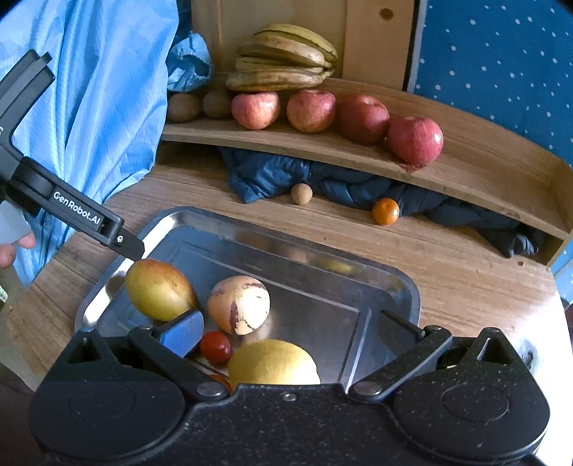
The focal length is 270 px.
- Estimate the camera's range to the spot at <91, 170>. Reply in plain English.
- The camera is 11.6 in from the spot at <91, 170>.
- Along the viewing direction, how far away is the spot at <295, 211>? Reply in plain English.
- Somewhere near 13.4 in.
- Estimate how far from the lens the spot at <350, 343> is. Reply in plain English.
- It's about 9.2 in away.
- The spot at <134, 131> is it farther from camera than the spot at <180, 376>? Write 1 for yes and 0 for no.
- 1
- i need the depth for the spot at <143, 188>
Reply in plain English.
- Around 14.7 in.
